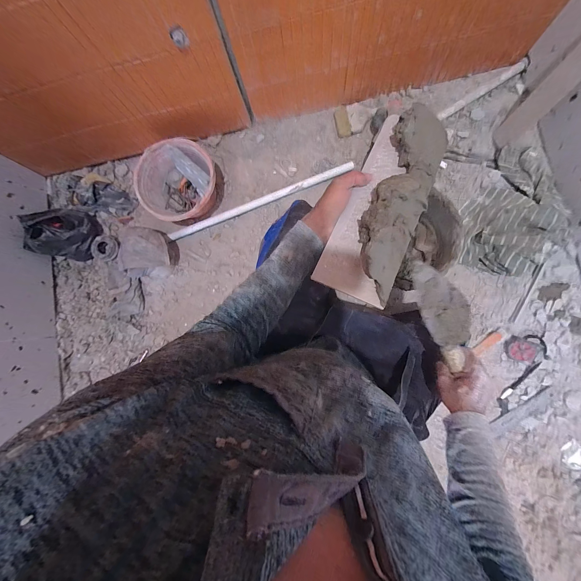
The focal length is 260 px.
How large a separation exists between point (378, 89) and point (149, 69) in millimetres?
680

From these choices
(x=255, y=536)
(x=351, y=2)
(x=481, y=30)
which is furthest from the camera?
(x=481, y=30)

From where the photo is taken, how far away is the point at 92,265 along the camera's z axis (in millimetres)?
967

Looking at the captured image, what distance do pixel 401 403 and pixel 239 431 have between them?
0.382 meters

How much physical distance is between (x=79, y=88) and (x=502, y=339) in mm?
1367

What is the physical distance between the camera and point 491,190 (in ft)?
2.615

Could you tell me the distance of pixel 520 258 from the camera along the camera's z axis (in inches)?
28.02

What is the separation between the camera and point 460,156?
834 mm

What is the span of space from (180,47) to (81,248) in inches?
28.30

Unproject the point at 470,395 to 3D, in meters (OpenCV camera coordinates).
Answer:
(0.303, 0.177, 0.442)

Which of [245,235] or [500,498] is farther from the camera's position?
[245,235]

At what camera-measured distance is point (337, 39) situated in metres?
0.678

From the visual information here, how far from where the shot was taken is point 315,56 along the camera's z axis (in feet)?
2.335

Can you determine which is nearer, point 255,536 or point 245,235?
point 255,536

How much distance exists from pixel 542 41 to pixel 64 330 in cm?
178.9

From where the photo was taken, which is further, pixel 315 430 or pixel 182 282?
pixel 182 282

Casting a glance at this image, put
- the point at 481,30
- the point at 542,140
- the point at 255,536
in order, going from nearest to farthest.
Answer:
the point at 255,536, the point at 481,30, the point at 542,140

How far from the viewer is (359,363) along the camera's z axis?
1.841ft

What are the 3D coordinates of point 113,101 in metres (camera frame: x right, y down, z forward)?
(-0.499, -0.530, 0.738)

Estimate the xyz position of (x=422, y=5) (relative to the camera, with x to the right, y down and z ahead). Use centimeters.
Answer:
(31.7, -68.5, 63.1)

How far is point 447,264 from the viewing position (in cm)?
64.6

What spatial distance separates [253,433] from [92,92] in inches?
37.86

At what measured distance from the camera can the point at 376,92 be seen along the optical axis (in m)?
0.865
